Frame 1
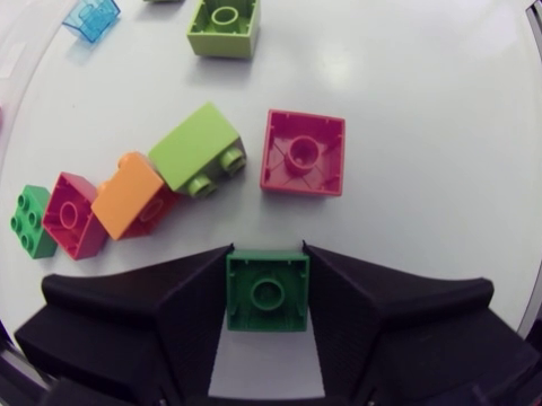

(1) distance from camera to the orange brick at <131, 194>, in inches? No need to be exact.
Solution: 3
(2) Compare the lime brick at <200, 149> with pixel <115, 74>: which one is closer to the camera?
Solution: lime brick at <200, 149>
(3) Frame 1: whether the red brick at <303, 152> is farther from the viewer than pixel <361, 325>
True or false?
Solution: True.
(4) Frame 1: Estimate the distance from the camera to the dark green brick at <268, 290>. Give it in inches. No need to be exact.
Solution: 4
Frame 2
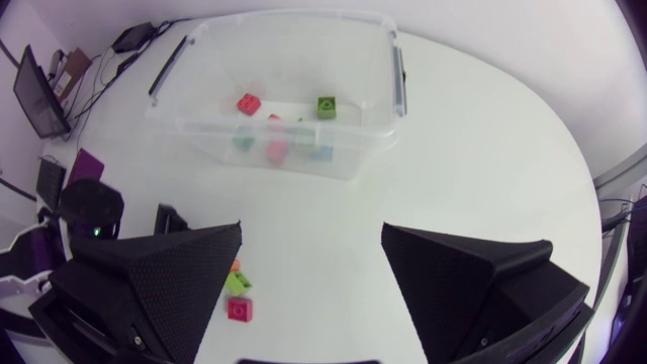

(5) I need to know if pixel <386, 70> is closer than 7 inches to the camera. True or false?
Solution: False.
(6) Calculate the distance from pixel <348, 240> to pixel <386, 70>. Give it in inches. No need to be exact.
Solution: 9
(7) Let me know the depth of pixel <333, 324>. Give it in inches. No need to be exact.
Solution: 11
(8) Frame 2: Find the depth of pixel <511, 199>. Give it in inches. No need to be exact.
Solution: 12
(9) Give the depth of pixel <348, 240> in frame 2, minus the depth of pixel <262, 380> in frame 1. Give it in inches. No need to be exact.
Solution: 8
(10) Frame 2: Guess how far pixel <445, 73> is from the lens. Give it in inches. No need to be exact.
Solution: 16
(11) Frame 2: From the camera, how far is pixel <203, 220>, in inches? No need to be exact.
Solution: 13
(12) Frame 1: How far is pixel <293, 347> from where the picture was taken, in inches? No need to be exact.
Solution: 5
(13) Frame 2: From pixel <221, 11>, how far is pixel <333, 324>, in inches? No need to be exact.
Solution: 33
